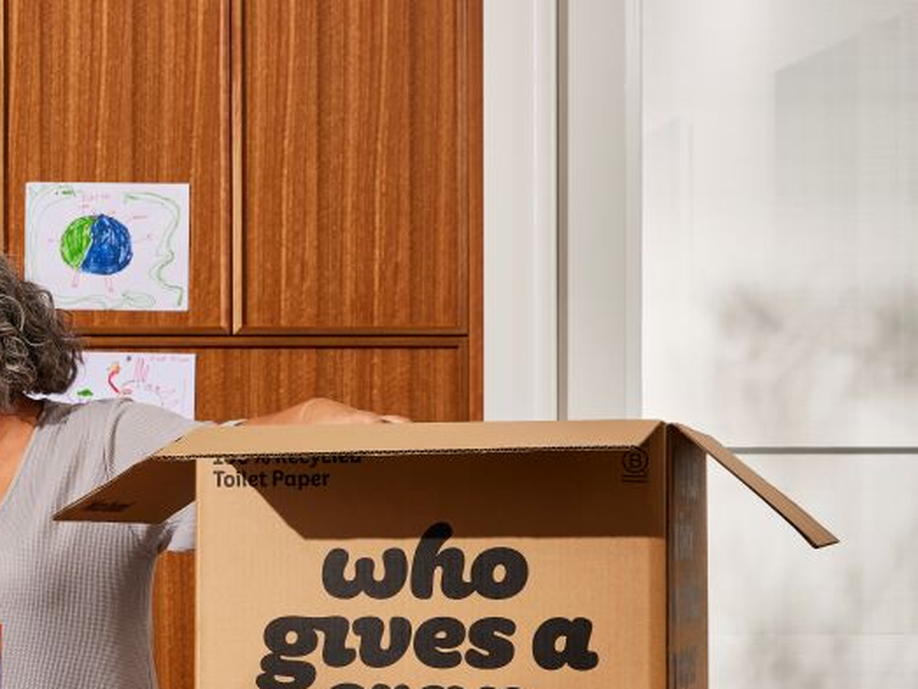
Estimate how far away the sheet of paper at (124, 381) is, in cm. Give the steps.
Opposite edges: (55, 397), (194, 416)
Actual size: about 22.1 cm
Size in the image = sqrt((194 - 55)^2 + (416 - 397)^2) = 140 px
Focal length: about 4070 px
Depth = focal length * actual size / size in the image = 4070 * 22.1 / 140 = 642.5 cm
